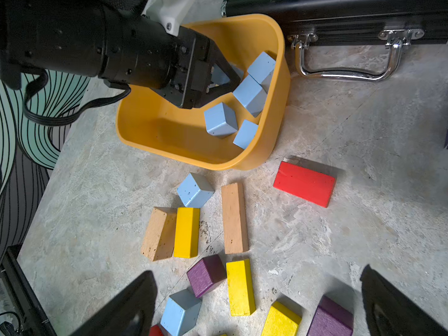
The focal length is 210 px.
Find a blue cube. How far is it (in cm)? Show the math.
Location: (195, 190)
Opposite edges: (183, 203), (206, 179)
Size in pixels = √((206 − 183)² + (203 − 179)²) = 33 px
Actual size ≈ 4.0 cm
Distance = focal length × actual size ÷ size in pixels = 210 × 4.0 ÷ 33 = 25.5 cm
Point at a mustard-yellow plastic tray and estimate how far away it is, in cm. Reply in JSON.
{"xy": [282, 76], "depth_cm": 21.1}
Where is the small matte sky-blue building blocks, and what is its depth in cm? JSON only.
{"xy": [250, 95], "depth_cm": 24.6}
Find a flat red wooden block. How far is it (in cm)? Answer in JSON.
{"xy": [303, 183], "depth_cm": 21.7}
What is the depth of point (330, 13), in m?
0.204
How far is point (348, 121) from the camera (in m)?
0.225
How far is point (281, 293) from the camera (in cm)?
21.8
